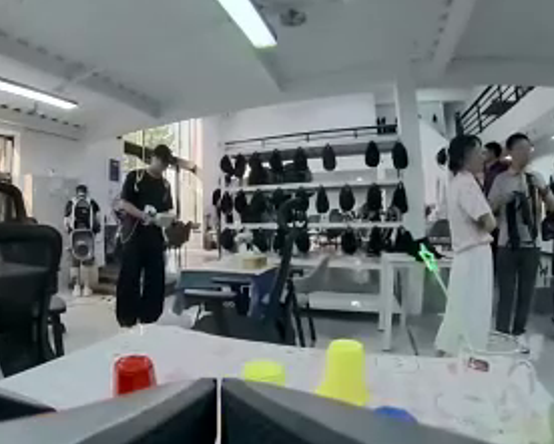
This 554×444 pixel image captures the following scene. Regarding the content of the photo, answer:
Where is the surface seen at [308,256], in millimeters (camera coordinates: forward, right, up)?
(3200, 330, -357)

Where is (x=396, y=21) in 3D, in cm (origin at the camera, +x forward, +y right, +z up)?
(258.1, 118.8, 188.3)

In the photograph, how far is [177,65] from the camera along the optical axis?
10.267 feet

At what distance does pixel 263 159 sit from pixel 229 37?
1.321 meters

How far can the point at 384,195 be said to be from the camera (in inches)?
119.70

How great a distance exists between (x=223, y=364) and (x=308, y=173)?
287.7cm

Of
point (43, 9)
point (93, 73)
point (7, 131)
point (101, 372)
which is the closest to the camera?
point (101, 372)

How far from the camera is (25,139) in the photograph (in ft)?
12.030

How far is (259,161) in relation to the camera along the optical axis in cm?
331.1

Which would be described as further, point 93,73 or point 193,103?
point 193,103

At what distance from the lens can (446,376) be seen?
17.51 inches

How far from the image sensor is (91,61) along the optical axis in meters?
2.734

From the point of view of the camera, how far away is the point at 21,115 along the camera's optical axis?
3.552m

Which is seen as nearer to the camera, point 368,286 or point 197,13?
point 197,13

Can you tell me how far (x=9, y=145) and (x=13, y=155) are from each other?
196 mm

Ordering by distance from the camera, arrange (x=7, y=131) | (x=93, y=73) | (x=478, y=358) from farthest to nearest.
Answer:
(x=7, y=131) > (x=93, y=73) > (x=478, y=358)

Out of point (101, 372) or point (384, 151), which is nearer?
point (101, 372)

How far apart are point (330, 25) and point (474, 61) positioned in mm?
1893

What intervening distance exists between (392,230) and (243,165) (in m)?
1.694

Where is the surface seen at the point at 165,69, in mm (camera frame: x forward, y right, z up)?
(3173, -1246, 1809)

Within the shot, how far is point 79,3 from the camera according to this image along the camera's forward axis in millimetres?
1846

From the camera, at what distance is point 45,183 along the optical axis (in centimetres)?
374.5

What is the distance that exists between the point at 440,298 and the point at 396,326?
37.51 inches
